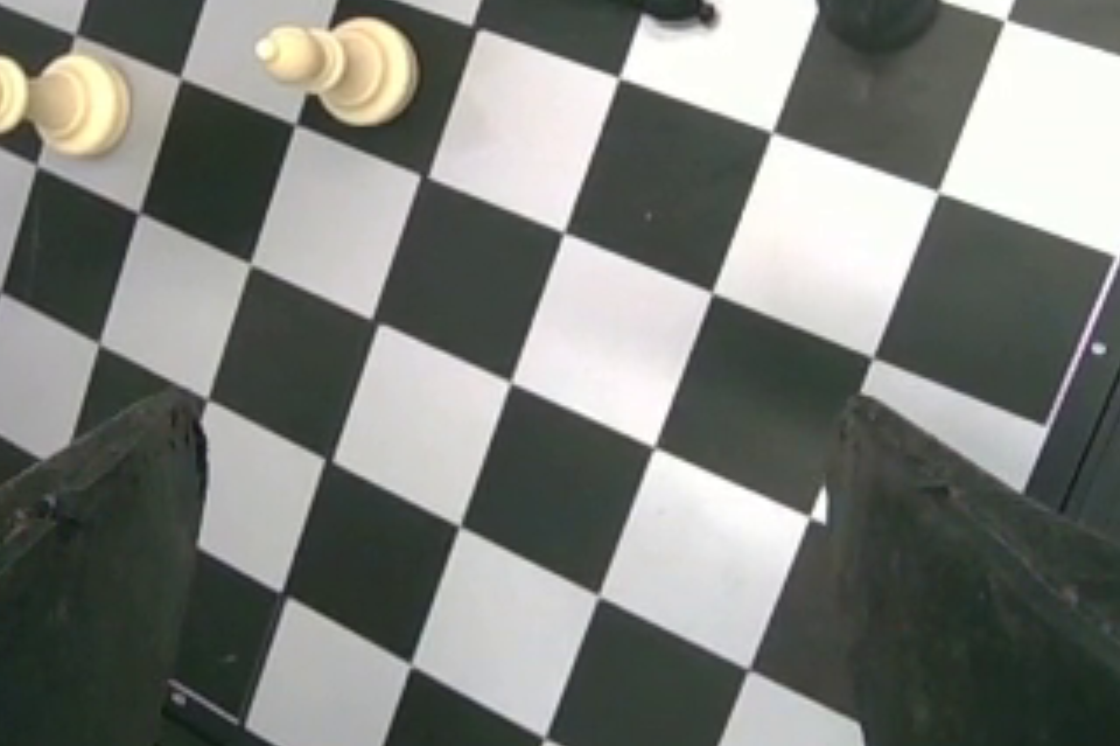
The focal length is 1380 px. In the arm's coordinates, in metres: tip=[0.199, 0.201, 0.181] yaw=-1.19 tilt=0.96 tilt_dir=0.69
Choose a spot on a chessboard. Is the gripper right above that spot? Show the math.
Chessboard: pixel (530, 341)
Going straight down, the gripper lands at: (793, 368)
Offset right in the picture ≈ -0.059 m
Offset up in the picture ≈ 0.004 m
Picture right, in the arm's axes = (cos(yaw), sin(yaw)) = (cos(-1.19), sin(-1.19)) = (0.372, -0.928)
Picture up, in the arm's axes = (-sin(yaw), cos(yaw)) = (0.928, 0.372)
Move = offset right · picture right + offset up · picture up = -0.059 · (0.372, -0.928) + 0.004 · (0.928, 0.372) = (-0.018, 0.056) m
New position = tip + move = (0.199, 0.201) + (-0.018, 0.056) = (0.181, 0.257) m
Distance to move = √((-0.018)² + 0.056²) = 0.059 m
Lined up (within 0.02 m)? 0.059 ≥ 0.02, so no
